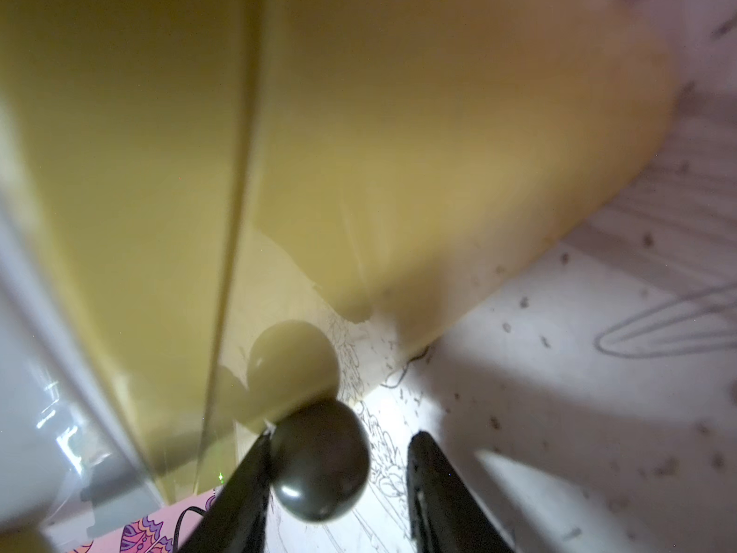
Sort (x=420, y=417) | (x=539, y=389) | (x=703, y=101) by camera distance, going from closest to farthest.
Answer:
(x=703, y=101), (x=539, y=389), (x=420, y=417)

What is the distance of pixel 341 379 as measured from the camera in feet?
0.321

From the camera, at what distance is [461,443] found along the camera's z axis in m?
0.095

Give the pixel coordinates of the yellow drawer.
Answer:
(388, 139)

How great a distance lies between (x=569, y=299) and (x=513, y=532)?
0.197 ft

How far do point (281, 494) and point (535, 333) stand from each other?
0.254 ft

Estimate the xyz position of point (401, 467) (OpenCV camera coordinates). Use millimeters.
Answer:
(12, 66, 120)

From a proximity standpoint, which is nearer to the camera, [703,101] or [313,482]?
[703,101]

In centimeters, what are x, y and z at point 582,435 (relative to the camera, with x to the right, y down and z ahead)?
(4.3, 3.0, 6.9)

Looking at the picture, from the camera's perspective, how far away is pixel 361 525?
151 mm

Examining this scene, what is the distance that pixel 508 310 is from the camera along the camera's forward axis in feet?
0.256

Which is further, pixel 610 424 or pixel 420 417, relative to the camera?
pixel 420 417

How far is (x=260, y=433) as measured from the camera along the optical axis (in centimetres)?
10.0

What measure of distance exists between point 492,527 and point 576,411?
0.090ft

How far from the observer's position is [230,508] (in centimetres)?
6.5

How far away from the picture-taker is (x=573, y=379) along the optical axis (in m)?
0.069

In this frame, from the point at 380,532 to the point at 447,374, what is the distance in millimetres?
89

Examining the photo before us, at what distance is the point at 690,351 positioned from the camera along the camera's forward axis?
0.055 metres
